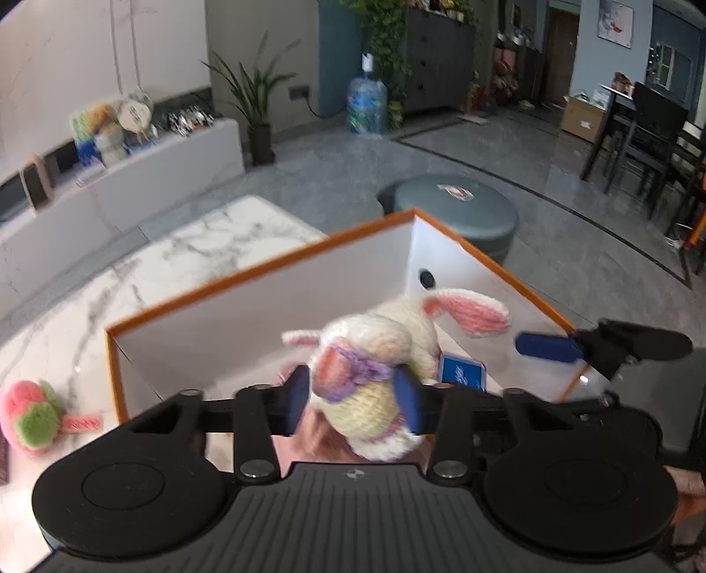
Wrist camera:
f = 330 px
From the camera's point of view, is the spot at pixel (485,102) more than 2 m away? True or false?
True.

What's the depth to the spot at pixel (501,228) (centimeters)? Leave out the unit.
52.4

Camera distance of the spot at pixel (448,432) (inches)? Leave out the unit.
2.9

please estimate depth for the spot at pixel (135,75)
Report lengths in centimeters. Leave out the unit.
101.7

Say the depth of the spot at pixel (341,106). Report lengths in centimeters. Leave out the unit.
210.6

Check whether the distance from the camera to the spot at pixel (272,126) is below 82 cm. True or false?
False.

